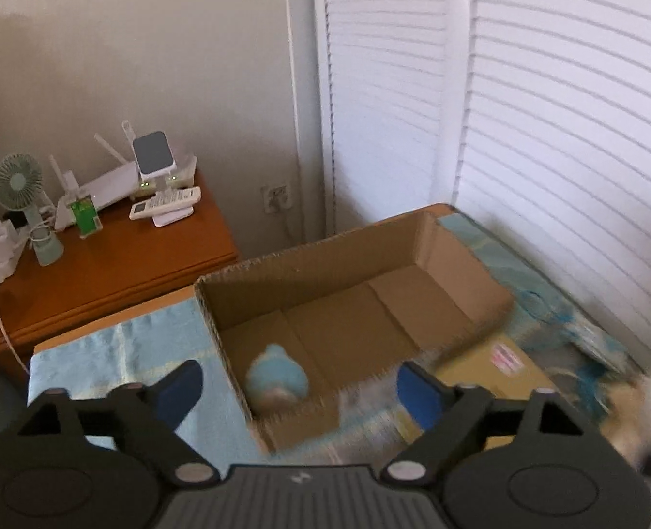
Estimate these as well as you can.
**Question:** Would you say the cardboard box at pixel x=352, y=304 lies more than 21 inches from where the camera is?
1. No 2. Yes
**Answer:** 1

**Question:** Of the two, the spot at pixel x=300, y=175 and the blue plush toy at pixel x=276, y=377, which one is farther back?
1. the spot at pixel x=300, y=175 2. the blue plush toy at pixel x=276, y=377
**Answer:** 1

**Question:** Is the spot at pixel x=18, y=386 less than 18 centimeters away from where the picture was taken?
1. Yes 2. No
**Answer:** 2

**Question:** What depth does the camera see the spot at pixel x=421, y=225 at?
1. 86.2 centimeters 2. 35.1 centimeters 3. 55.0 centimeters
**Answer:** 2

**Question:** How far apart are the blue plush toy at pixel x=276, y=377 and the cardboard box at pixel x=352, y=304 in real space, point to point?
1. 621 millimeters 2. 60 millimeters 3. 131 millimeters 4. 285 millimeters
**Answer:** 3

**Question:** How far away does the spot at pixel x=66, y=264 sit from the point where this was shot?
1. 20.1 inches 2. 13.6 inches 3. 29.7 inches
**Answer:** 1

